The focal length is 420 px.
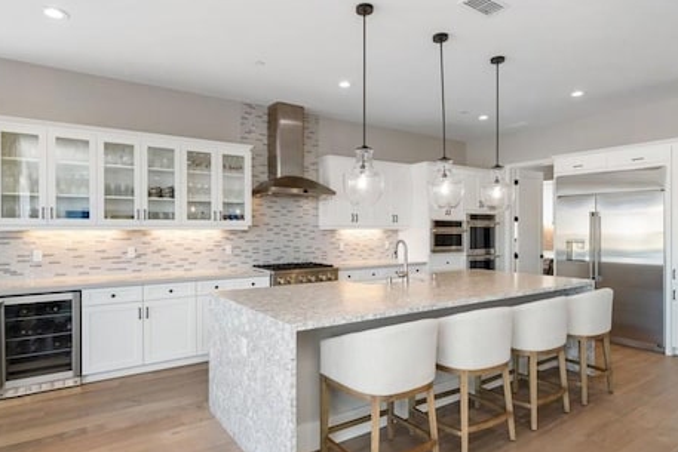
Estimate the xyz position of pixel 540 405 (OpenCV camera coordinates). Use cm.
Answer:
(142, 127, 292)

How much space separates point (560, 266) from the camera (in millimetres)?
5274

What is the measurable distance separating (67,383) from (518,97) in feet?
17.5

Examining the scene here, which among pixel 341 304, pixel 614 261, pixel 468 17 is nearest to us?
pixel 341 304

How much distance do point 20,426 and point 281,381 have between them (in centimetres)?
214

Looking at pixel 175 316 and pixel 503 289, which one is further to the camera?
pixel 175 316

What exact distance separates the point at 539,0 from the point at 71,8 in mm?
3136

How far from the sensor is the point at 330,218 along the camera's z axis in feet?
17.8

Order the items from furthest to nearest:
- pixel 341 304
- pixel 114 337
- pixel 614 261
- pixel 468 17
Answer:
1. pixel 614 261
2. pixel 114 337
3. pixel 468 17
4. pixel 341 304

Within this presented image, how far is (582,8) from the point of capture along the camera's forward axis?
288cm

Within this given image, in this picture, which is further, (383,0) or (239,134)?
(239,134)

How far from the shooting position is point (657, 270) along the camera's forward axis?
4525mm

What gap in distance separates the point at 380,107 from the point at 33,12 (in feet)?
11.5

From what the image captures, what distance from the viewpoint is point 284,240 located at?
5.28 meters

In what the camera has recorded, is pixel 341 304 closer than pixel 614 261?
Yes

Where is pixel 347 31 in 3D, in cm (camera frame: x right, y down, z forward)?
(7, -148, 323)

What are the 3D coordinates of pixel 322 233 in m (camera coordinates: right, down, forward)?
(-0.22, 0.11, 5.61)

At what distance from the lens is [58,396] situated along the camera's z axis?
3359 mm

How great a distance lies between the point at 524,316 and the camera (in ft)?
9.32

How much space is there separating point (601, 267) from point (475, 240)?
174cm

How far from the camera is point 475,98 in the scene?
4.86 m

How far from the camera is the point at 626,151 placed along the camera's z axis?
480 cm

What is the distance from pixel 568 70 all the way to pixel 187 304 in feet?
14.1
